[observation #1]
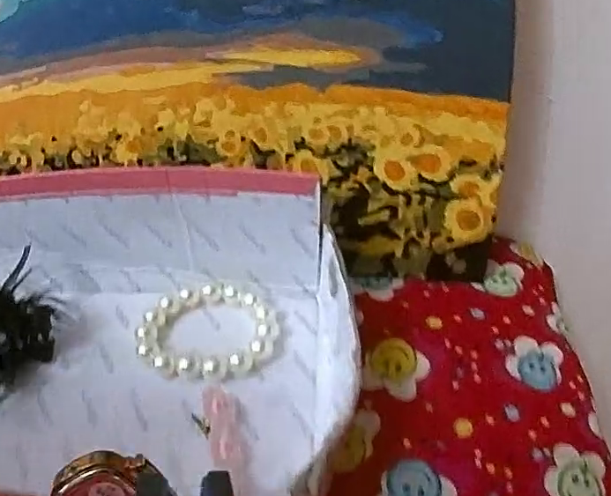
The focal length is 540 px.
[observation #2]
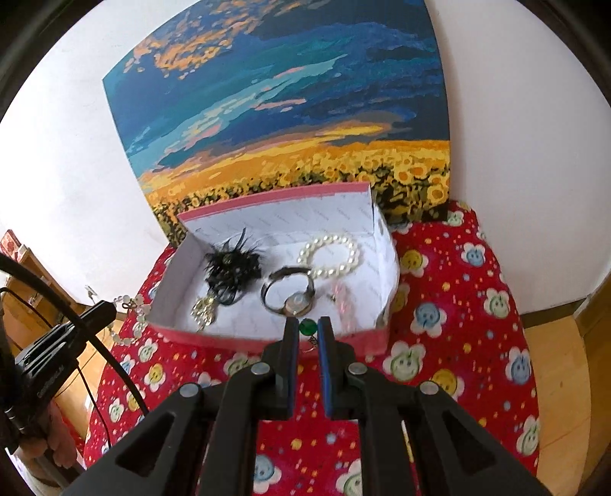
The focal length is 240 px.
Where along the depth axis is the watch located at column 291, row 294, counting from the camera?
26.8 cm
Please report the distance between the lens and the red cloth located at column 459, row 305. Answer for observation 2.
20.1 cm
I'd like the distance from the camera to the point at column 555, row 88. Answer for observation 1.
31.8 cm
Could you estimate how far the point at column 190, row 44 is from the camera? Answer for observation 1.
27.4 cm
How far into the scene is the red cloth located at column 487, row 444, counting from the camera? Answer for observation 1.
23.9 cm
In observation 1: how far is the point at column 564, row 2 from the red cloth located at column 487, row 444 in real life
26.2 cm
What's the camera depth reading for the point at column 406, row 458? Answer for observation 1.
23.2 cm
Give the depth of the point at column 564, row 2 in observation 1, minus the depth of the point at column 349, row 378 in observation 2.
21.1 cm
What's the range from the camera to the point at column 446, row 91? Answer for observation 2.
17.7 cm
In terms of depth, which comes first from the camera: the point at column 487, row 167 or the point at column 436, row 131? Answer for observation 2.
the point at column 436, row 131
